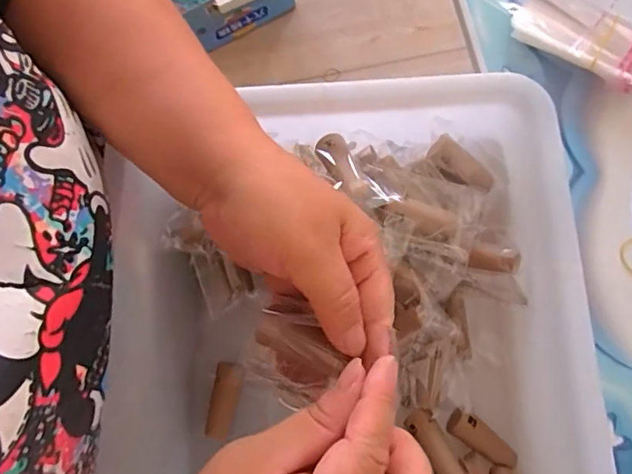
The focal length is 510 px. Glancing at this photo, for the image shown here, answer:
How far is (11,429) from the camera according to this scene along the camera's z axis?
0.739 ft

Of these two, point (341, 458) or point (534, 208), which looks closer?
point (341, 458)

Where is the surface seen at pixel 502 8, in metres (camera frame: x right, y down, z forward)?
(0.142, -0.173, 0.362)

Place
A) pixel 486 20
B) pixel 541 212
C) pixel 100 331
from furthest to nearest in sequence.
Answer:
pixel 486 20
pixel 541 212
pixel 100 331

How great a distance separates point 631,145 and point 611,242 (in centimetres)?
7.2

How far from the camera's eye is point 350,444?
0.21 metres

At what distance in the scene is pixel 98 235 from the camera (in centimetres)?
27.2

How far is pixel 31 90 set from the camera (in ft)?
0.77

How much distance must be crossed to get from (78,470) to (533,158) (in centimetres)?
30.2

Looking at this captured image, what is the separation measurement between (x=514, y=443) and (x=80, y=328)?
29.6 cm

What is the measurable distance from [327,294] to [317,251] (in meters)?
0.02

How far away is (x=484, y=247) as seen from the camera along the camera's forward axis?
1.102ft

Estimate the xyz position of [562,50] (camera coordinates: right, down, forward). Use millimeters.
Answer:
(183, -138, 354)

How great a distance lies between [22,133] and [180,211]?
0.17 m

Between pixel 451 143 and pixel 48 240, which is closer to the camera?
pixel 48 240

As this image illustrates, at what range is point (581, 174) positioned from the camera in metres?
0.36

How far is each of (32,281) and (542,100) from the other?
0.29 metres

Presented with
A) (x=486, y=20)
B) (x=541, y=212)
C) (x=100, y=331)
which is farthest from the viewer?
(x=486, y=20)

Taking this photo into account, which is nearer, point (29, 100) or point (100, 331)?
point (29, 100)

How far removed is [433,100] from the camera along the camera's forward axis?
329 mm

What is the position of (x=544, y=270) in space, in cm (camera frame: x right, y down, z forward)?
(14.8, 2.1, 32.4)

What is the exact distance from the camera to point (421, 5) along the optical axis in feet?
3.15

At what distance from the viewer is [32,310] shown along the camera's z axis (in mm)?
238
